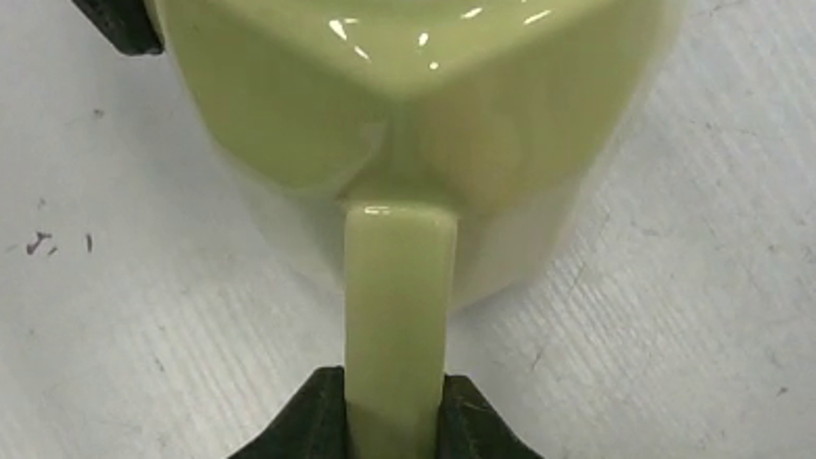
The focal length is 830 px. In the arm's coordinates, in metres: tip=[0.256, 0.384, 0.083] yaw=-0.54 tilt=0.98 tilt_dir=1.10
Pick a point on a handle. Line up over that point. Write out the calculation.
Handle: at (397, 243)
Where the gripper would land: (392, 394)
Offset right in the image ≈ 0.004 m
Offset up in the image ≈ 0.022 m
Image right, in the arm's axes = (cos(yaw), sin(yaw)) = (cos(-0.54), sin(-0.54)) = (0.858, -0.514)
Image up, in the arm's axes = (-sin(yaw), cos(yaw)) = (0.514, 0.858)
Move = offset right · image right + offset up · image up = 0.004 · (0.858, -0.514) + 0.022 · (0.514, 0.858) = (0.015, 0.017) m
Target = tip + move = (0.256, 0.384) + (0.015, 0.017) = (0.271, 0.401) m
Length of the move = √(0.015² + 0.017²) = 0.023 m
Lined up to begin with (within 0.02 m)? 0.023 ≥ 0.02, so no
